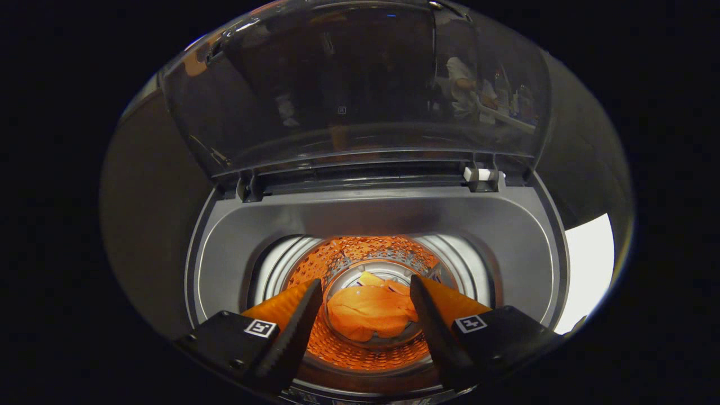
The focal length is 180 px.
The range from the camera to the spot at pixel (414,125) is 169 mm.
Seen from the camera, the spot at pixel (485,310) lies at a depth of 77 mm.
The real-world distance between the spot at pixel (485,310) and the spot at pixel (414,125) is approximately 199 mm.
